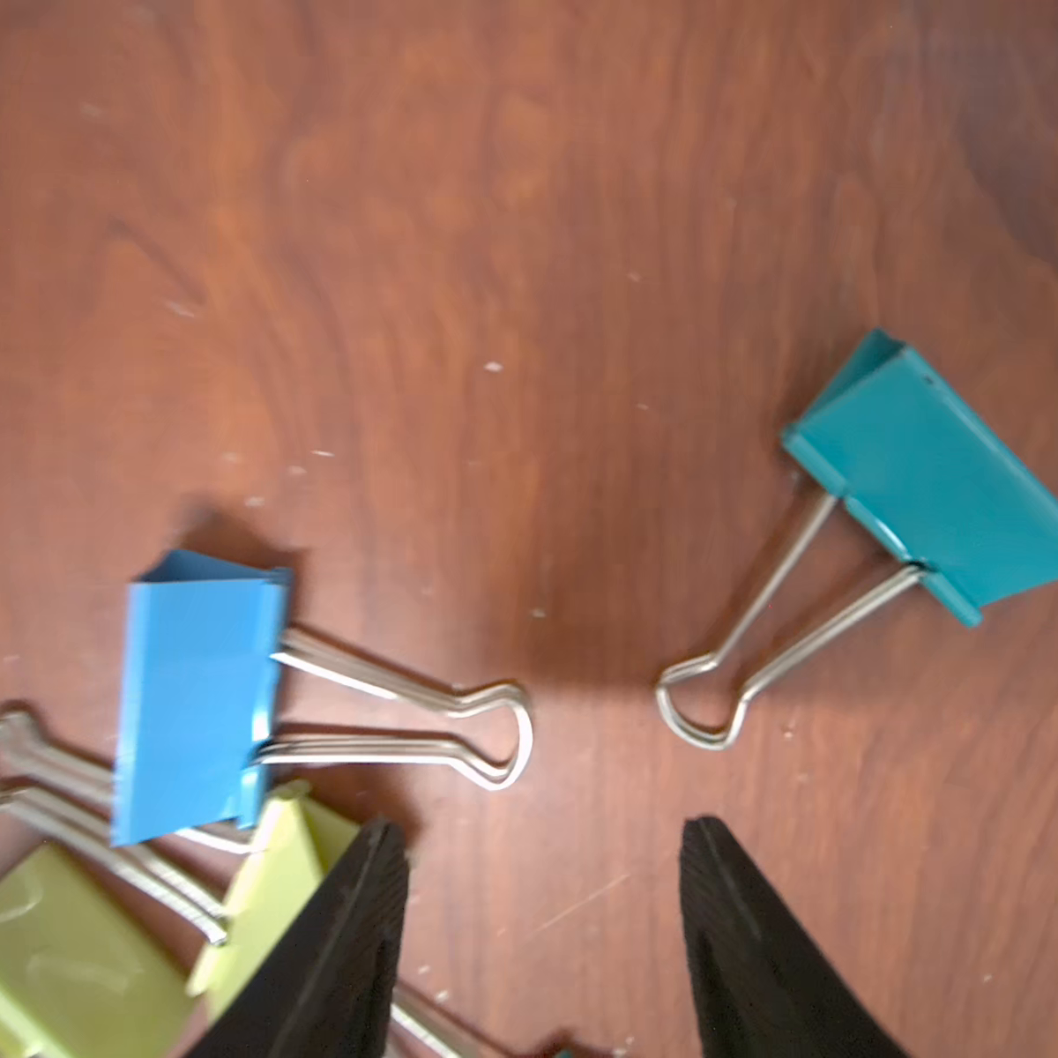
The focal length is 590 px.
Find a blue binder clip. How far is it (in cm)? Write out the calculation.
Position in the image: (895, 450)
Opposite edges: (682, 736), (997, 438)
Size in pixels = √((997 − 682)² + (736 − 438)²) = 434 px
Physical size ≈ 7.8 cm
Distance = focal length × physical size / size in pixels = 590 × 7.8 / 434 = 10.6 cm
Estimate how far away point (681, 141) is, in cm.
10.7
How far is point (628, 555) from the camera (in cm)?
12.1
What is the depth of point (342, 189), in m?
0.109
